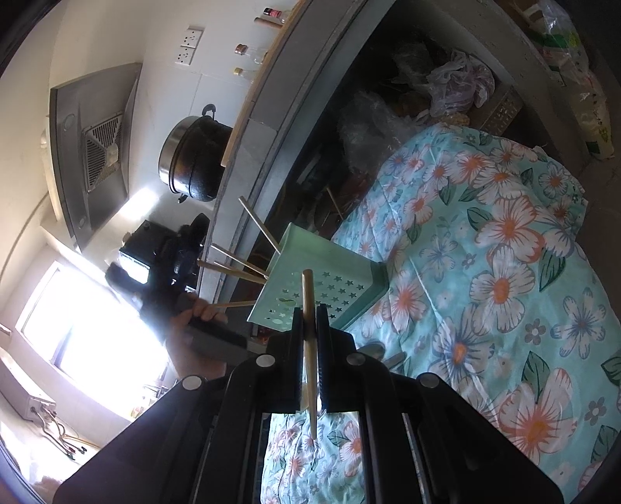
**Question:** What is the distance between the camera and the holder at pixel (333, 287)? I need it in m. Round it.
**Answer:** About 0.31 meters.

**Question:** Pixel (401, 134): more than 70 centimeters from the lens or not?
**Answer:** No.

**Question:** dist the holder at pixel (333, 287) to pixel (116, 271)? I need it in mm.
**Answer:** About 291 millimeters.

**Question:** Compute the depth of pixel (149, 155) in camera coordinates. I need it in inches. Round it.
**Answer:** About 40 inches.

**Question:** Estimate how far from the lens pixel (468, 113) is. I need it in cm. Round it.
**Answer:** About 39 centimeters.

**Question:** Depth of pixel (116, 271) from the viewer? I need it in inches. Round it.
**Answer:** About 9 inches.

